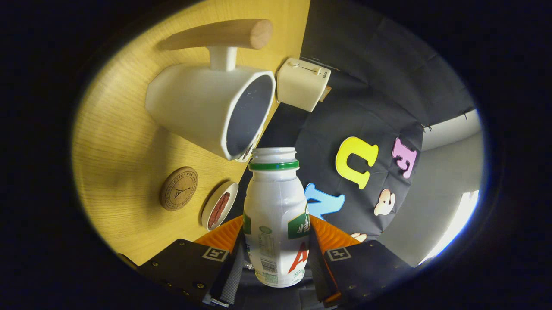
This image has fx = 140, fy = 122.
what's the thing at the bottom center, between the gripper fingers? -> a white plastic bottle
Which one is less deep in the scene, the round coaster at (179, 188) or the open bottle at (276, 219)? -> open bottle
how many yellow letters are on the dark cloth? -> There is one yellow letter on the dark cloth.
How far from the camera would you say the point at (202, 107) is, in inches? -> 2.0
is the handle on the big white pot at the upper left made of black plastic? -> No, the handle is light wood-colored, not black.
what is distance of the spot at pixel (302, 250) to the camera
In inches, please. -> 3.8
the depth at the spot at pixel (241, 211), in inches? -> 30.1
